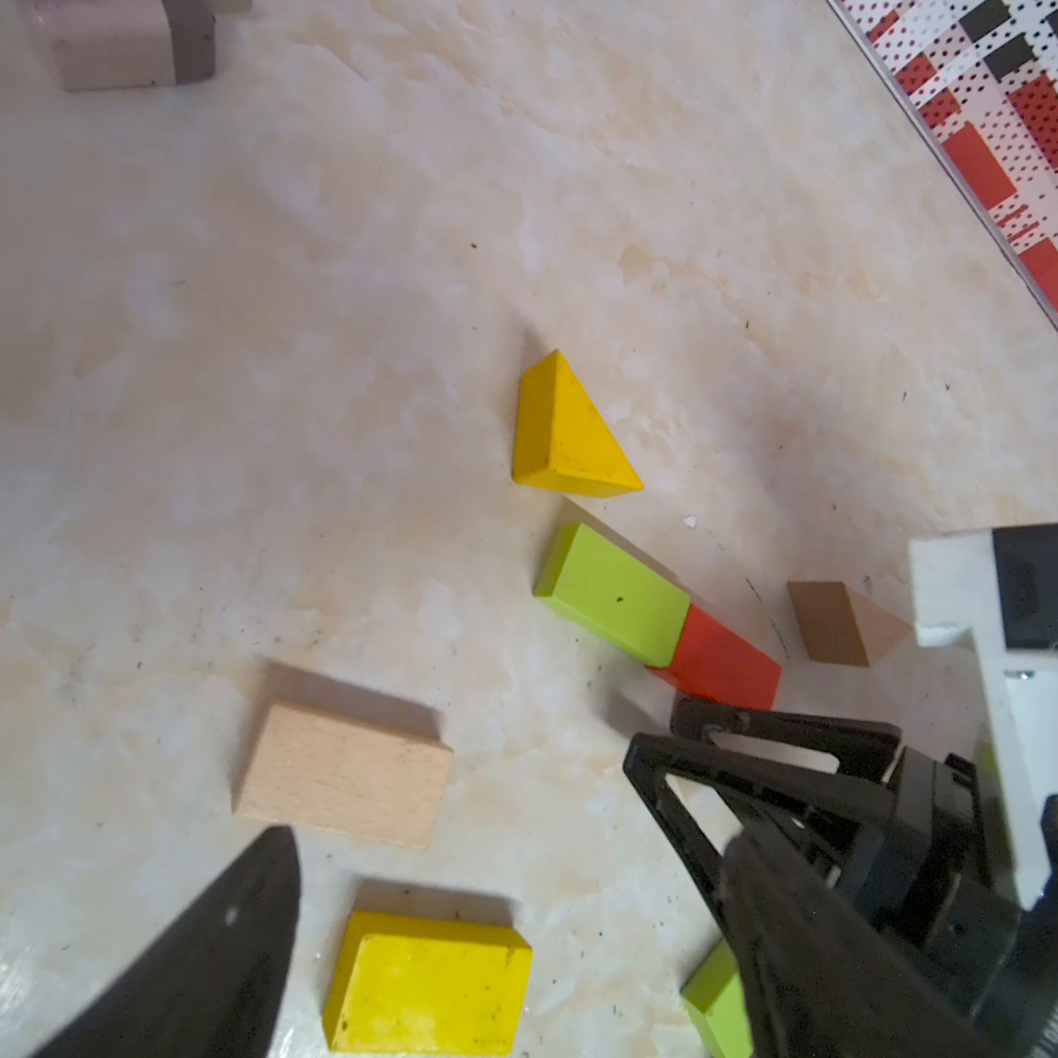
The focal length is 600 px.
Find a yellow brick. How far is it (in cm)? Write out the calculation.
Position in the image: (429, 982)
Edge pixels: (334, 980), (523, 1001)
Span in the image = √((523 - 334)² + (1001 - 980)²) = 190 px
Physical span ≈ 6.2 cm
Distance = focal length · physical span / span in the image = 600 · 6.2 / 190 = 19.6 cm
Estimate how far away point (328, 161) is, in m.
0.205
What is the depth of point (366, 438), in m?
0.202
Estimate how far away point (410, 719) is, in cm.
20.1
